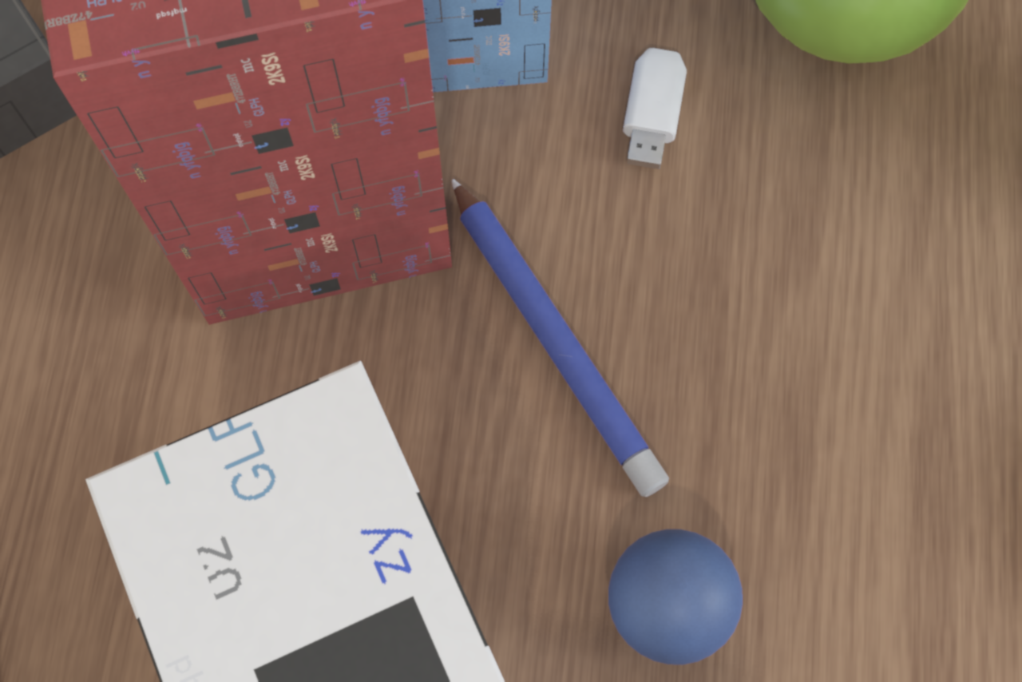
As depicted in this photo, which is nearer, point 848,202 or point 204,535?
point 204,535

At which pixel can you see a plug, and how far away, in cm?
(654,105), 47.7 cm

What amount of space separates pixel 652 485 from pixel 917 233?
135 mm

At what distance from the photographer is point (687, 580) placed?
39.0 centimetres

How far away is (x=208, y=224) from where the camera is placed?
39.0 cm

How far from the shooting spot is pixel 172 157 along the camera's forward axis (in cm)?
34.9

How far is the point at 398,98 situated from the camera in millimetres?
350

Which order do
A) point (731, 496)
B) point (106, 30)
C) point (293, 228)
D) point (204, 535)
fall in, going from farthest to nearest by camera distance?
1. point (731, 496)
2. point (293, 228)
3. point (106, 30)
4. point (204, 535)

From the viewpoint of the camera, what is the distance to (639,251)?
1.538 feet

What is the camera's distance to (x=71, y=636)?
425mm

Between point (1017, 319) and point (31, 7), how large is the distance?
0.376 m

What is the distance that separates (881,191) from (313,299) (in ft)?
0.672

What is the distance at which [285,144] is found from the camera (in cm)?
35.7

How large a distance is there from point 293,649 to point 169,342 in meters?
0.206

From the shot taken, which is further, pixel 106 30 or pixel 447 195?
pixel 447 195

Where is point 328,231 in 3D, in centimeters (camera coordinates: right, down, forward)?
(-5.7, -3.4, 41.4)

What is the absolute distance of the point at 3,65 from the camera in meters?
0.450

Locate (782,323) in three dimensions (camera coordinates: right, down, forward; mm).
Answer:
(94, -6, 460)
